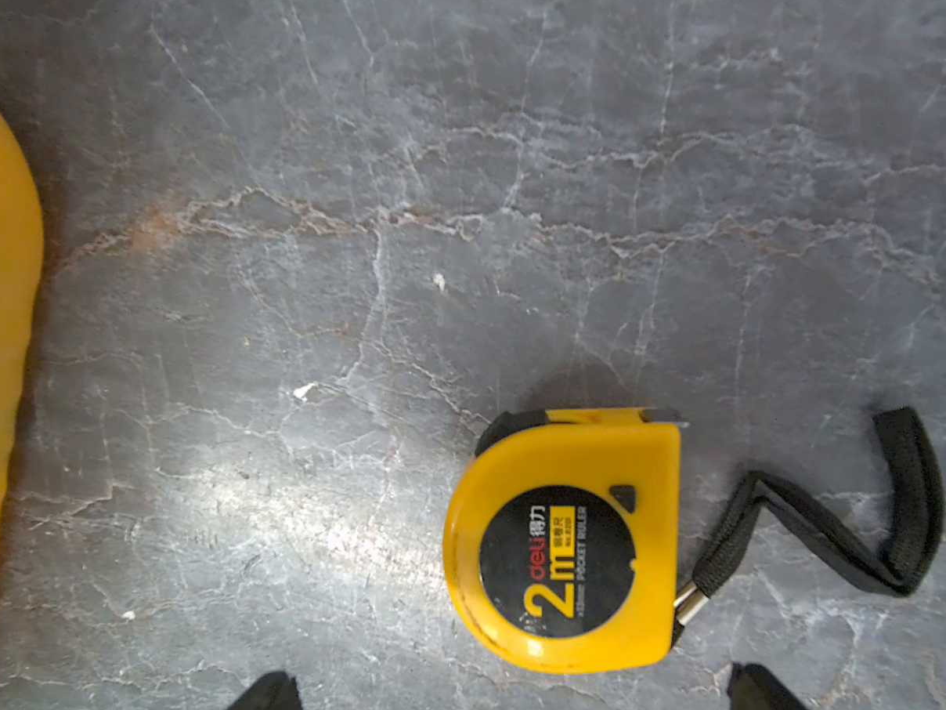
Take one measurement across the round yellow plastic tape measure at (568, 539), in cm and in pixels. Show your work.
True size ≈ 5.2 cm
Edges: (444, 537), (676, 542)
Size in pixels = √((676 - 444)² + (542 - 537)²) = 232 px
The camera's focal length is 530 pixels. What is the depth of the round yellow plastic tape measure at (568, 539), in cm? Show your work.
Depth = focal length · true size / size in pixels = 530 · 5.2 / 232 = 11.9 cm
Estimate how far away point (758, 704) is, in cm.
8.0
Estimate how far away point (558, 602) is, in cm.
12.2
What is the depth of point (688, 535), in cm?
14.3
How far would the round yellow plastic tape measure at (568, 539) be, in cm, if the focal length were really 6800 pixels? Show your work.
Depth = focal length · true size / size in pixels = 6800 · 5.2 / 232 = 152.4 cm
